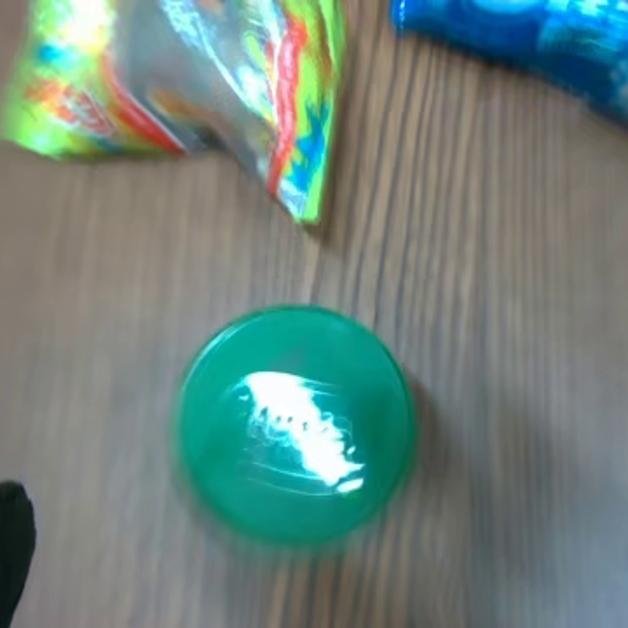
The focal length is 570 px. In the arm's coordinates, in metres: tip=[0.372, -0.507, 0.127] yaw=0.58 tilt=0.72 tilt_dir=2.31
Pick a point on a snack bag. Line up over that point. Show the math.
Snack bag: pixel (175, 77)
Where the gripper would land: (344, 499)
Offset right in the picture ≈ -0.066 m
Offset up in the picture ≈ 0.147 m
Picture right, in the arm's axes = (cos(yaw), sin(yaw)) = (cos(0.58), sin(0.58)) = (0.836, 0.548)
Picture up, in the arm's axes = (-sin(yaw), cos(yaw)) = (-0.548, 0.836)
Move = offset right * picture right + offset up * picture up = -0.066 * (0.836, 0.548) + 0.147 * (-0.548, 0.836) = (-0.136, 0.087) m
Goal = tip + move = (0.372, -0.507) + (-0.136, 0.087) = (0.236, -0.420) m
Length of the move = sqrt((-0.136)^2 + 0.087^2) = 0.161 m
Lined up already (within 0.02 m)? 0.161 >= 0.02, so no
